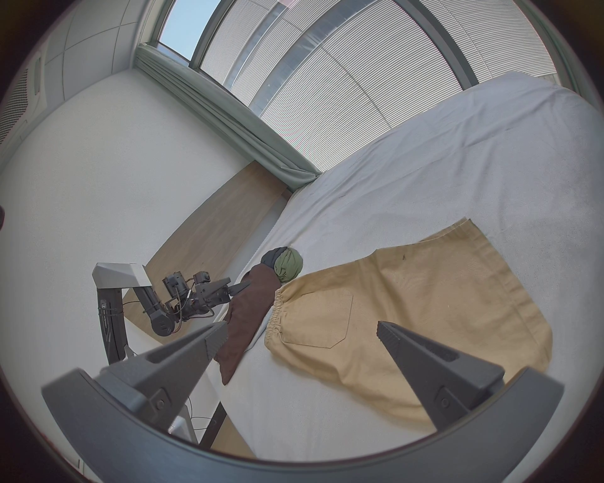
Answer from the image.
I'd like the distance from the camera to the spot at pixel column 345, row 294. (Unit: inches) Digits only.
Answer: 12.1
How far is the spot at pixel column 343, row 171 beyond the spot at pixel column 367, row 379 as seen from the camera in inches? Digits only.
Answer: 28.4
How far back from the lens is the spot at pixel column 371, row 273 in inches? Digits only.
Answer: 11.1
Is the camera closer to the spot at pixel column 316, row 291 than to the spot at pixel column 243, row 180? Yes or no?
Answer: yes
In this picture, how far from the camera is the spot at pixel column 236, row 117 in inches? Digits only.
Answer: 41.0
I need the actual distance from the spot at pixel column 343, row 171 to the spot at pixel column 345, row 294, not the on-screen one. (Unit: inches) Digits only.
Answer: 30.9
